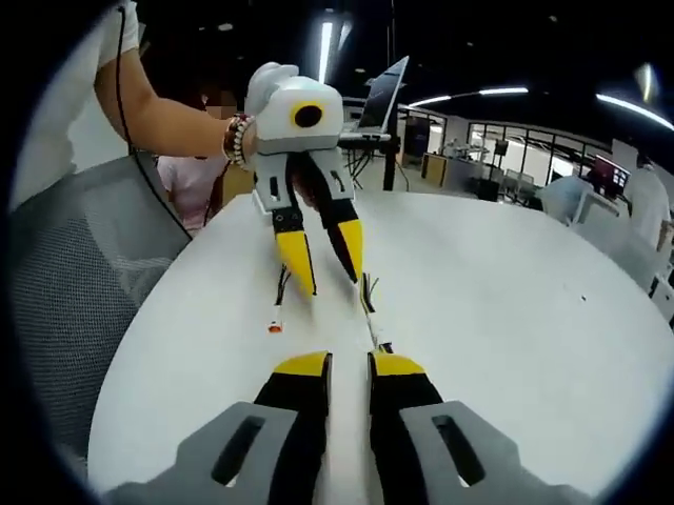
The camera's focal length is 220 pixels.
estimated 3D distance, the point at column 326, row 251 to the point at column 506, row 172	586 centimeters
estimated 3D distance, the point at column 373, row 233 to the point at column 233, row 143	23 centimeters
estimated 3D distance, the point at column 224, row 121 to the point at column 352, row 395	32 centimeters
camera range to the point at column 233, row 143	21 centimeters
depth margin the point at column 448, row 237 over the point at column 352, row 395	22 centimeters
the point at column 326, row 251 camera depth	28 centimeters
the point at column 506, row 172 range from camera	409 centimeters
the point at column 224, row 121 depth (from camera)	22 centimeters
